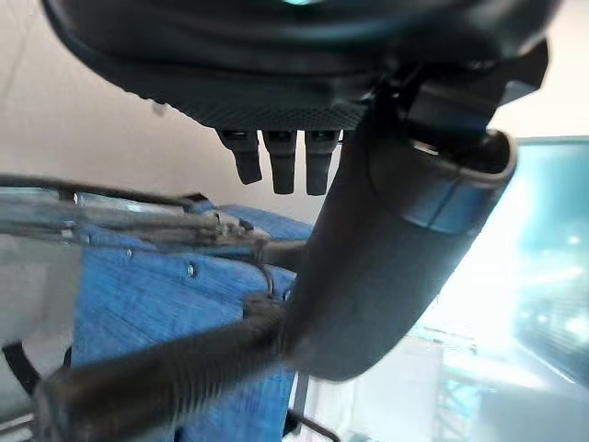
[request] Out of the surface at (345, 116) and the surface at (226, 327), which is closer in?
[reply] It's the surface at (345, 116).
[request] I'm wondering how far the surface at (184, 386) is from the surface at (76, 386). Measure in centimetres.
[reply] The distance is about 2.7 centimeters.
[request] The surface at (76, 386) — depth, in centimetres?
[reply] The surface at (76, 386) sits about 6.9 centimeters away.
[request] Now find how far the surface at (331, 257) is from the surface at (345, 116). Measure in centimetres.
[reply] Straight line: 3.3 centimeters.
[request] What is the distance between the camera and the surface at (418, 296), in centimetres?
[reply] That's 5.7 centimeters.
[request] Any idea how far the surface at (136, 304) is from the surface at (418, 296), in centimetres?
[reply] The distance is about 33.4 centimeters.
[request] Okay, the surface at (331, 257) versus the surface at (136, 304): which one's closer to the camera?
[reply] It's the surface at (331, 257).
